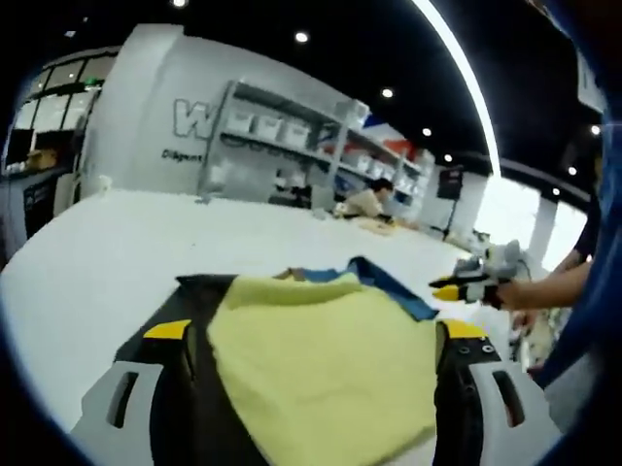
How far is the point at (141, 269) from where the picture was taken?
1) 497 mm
2) 254 mm
3) 130 mm
4) 66 mm
Answer: 2)
closer to camera: the yellow garment near (321, 374) or the dark template near (198, 292)?
1) the yellow garment
2) the dark template
Answer: 1)
Can you measure the yellow garment near (321, 374) to the person near (368, 202)?
1) 894 mm
2) 1854 mm
Answer: 2)
I need to know: is the person near (368, 202) over 5000 mm from the camera?
1) Yes
2) No
Answer: 2)
